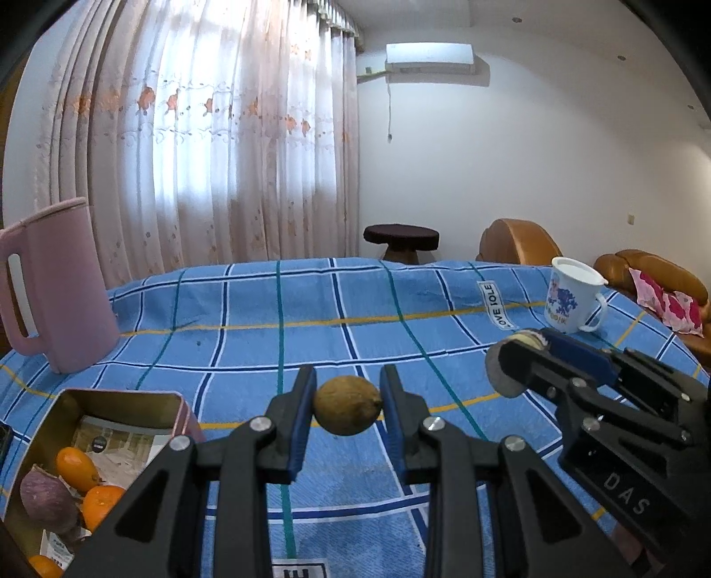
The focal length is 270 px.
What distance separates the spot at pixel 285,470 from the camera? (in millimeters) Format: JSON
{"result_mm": 65}

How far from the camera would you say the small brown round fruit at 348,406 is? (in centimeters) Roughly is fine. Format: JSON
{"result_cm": 10}

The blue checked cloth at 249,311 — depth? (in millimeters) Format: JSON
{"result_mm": 346}

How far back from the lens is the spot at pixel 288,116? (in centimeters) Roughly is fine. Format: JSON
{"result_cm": 134}

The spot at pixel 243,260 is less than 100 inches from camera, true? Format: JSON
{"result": true}

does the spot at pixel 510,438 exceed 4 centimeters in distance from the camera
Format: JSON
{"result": true}

